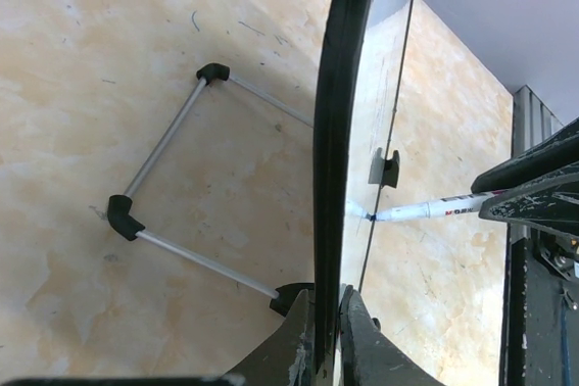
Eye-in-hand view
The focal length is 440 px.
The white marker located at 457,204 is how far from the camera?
Approx. 241 mm.
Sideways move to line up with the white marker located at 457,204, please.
70 mm right.
